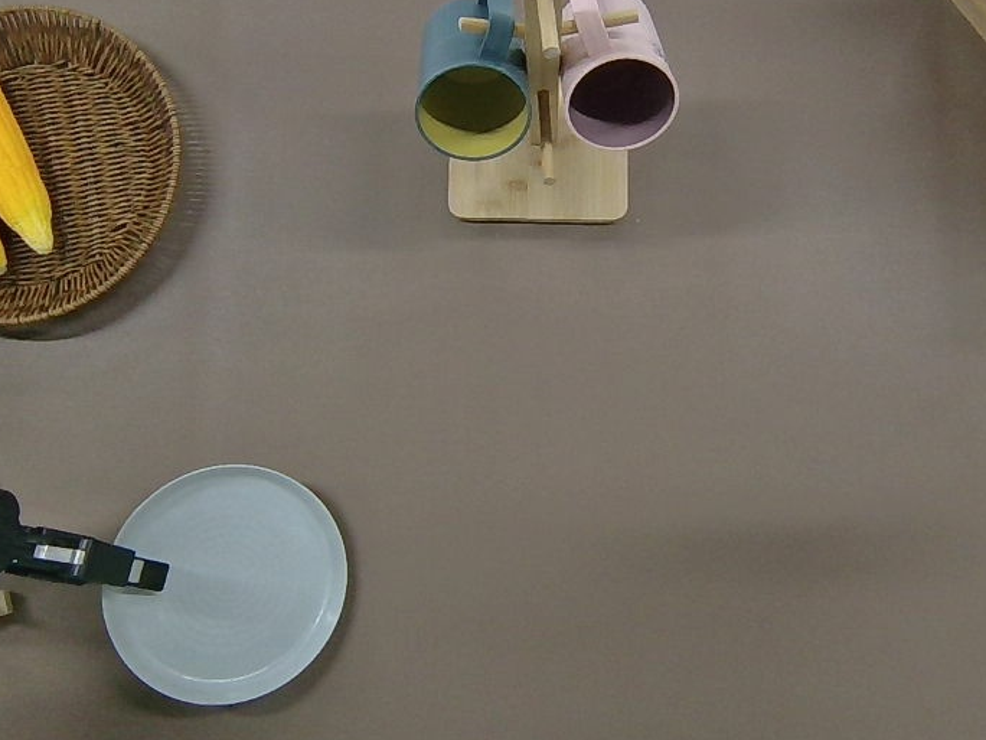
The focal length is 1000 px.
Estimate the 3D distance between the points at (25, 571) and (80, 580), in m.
0.038
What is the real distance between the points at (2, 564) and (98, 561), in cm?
5.8
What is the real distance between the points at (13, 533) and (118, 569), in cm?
8.1
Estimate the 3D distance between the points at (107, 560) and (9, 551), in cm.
6.2
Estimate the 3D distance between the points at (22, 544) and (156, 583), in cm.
11.5
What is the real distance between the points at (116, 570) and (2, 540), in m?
0.085
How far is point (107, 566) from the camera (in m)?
0.706
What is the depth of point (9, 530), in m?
0.672
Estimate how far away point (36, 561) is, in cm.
68.1
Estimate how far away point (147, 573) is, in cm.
76.2
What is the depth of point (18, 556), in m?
0.674
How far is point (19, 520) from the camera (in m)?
0.680
